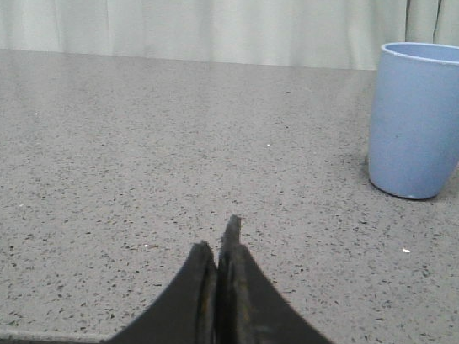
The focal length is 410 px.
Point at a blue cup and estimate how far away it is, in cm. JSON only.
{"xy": [434, 87], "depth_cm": 26.9}
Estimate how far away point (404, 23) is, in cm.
71.6
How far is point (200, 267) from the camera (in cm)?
9.7
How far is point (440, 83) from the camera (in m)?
0.267
